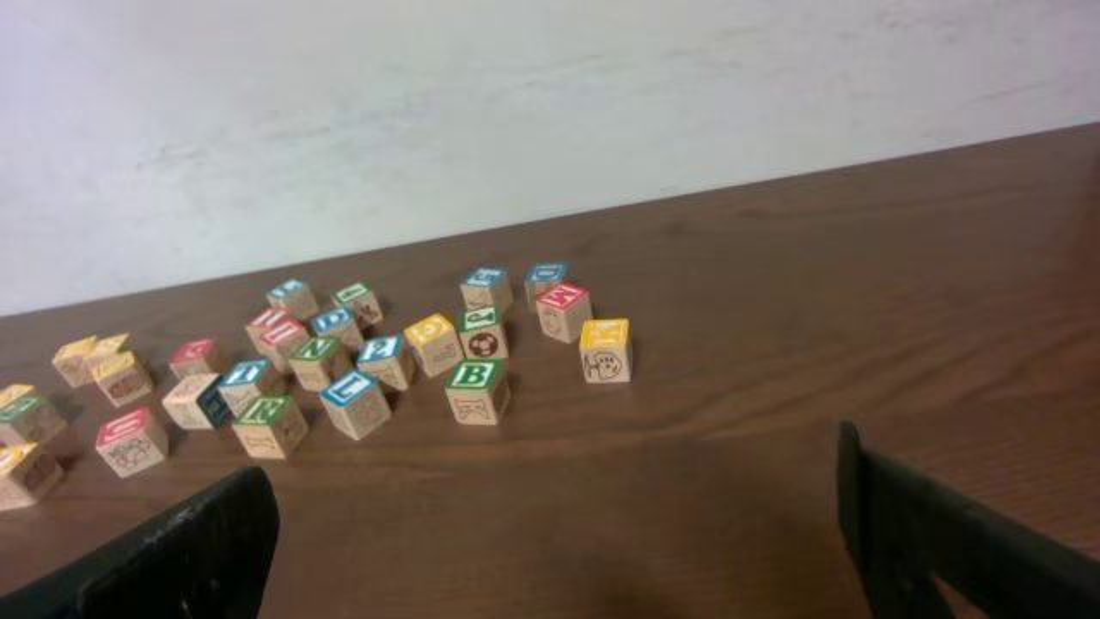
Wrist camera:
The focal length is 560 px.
An instruction says 'move ___ from the yellow block at pixel [605, 334] to reach the cube at pixel [268, 423]' in the camera's view. Which word would make it wrong, right or left? Right.
Starting at the yellow block at pixel [605, 334] in the picture, which horizontal direction leads away from the cube at pixel [268, 423], right or left? Right.
